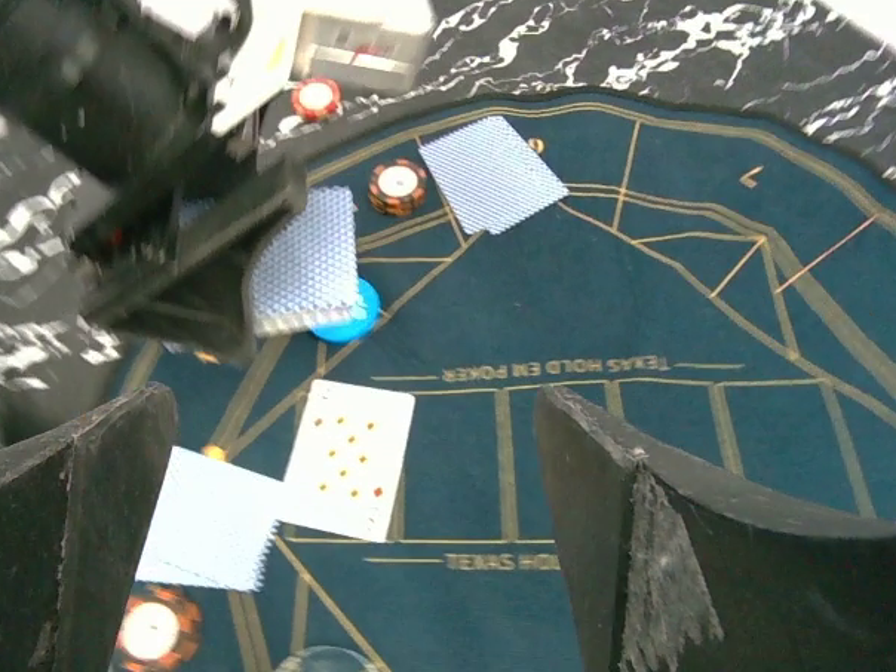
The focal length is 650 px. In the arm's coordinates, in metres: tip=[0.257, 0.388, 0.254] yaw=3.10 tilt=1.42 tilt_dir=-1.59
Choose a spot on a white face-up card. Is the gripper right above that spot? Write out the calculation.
White face-up card: at (344, 465)
Going straight down, the gripper lands at: (432, 573)
Error right in the picture ≈ -0.048 m
Error up in the picture ≈ 0.062 m
Picture right, in the arm's axes = (cos(yaw), sin(yaw)) = (cos(3.10), sin(3.10)) = (-0.999, 0.042)
Picture up, in the arm's axes = (-sin(yaw), cos(yaw)) = (-0.042, -0.999)
Move = error right * picture right + error up * picture up = -0.048 * (-0.999, 0.042) + 0.062 * (-0.042, -0.999) = (0.045, -0.064) m
New position = tip + move = (0.257, 0.388) + (0.045, -0.064) = (0.302, 0.324) m
Distance to move = sqrt(0.045^2 + (-0.064)^2) = 0.078 m
Lined up (within 0.02 m)? 0.078 >= 0.02, so no
